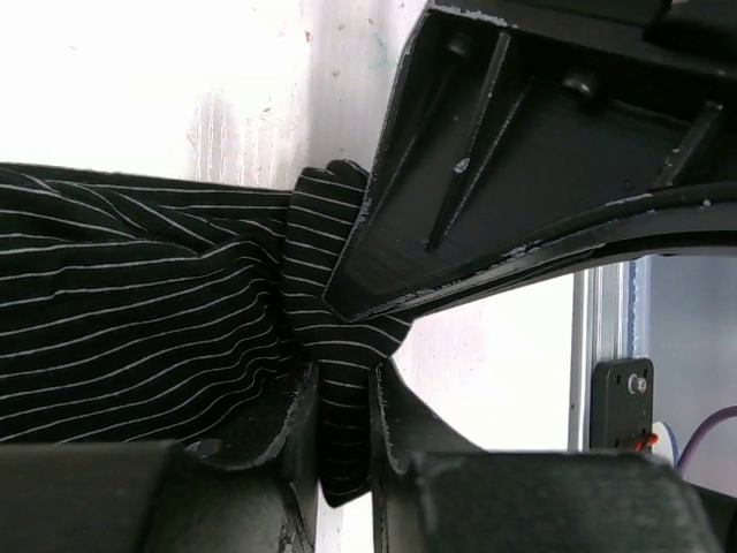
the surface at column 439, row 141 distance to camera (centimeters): 11.0
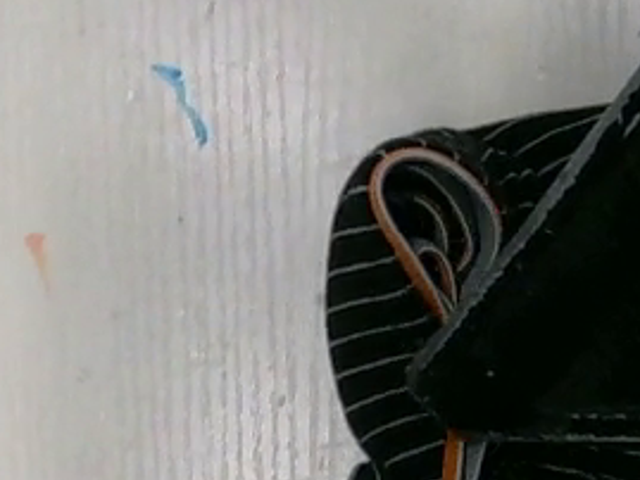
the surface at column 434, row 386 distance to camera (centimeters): 12.3
